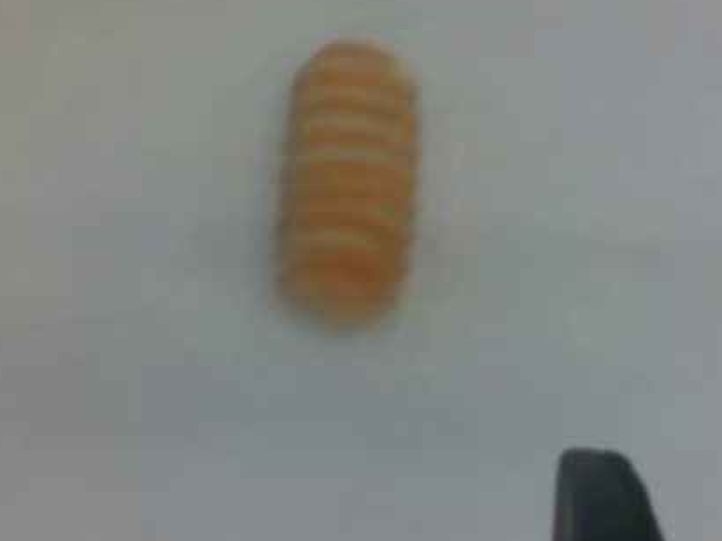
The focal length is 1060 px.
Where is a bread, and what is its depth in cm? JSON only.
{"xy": [349, 179], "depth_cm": 46.6}
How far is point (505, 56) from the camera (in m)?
0.559
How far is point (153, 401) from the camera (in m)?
0.454
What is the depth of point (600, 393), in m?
0.463
